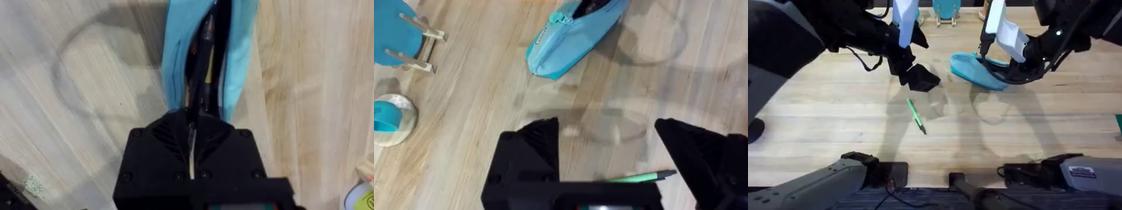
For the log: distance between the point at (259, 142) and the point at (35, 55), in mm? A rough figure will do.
327
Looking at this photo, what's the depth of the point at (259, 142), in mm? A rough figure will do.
348
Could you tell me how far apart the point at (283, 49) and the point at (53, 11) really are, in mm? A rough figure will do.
274
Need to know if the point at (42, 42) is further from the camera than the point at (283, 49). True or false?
False.
